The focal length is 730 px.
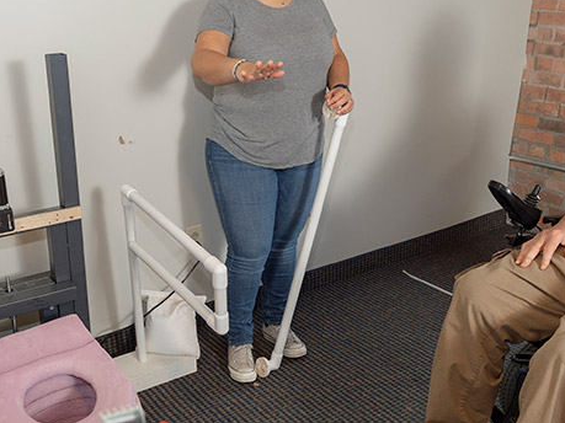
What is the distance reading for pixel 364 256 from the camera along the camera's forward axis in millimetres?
3124

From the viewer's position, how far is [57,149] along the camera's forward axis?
190cm

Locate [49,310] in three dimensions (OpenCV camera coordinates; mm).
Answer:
(-653, 281, 2036)

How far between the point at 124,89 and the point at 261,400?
1.04 metres

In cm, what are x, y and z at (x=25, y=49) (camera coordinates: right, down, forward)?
(-70, -44, 206)

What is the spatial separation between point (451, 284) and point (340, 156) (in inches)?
28.4

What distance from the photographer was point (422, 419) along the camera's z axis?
2.14 meters

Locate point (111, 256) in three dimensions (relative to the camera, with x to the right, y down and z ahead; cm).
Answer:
(-56, 15, 240)

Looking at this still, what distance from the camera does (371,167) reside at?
3.01 meters

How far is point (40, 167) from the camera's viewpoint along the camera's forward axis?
2.17 meters

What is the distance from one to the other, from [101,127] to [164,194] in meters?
0.32

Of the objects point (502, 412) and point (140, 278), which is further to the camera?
point (140, 278)

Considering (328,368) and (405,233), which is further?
(405,233)

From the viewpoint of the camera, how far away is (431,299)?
2916 mm

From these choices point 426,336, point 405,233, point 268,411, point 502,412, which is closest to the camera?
point 502,412

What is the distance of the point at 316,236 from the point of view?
293 centimetres

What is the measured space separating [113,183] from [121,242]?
212mm

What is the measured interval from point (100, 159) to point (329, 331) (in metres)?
1.03

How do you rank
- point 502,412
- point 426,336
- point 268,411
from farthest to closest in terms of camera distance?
point 426,336, point 268,411, point 502,412

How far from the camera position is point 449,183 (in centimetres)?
336

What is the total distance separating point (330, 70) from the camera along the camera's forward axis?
2.31 metres

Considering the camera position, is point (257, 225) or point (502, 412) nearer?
point (502, 412)

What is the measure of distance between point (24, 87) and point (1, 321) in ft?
2.28
